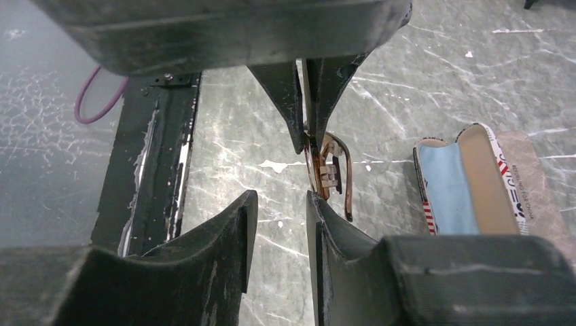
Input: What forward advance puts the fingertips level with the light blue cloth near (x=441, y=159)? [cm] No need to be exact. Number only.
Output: 17
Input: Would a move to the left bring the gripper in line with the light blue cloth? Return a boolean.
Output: false
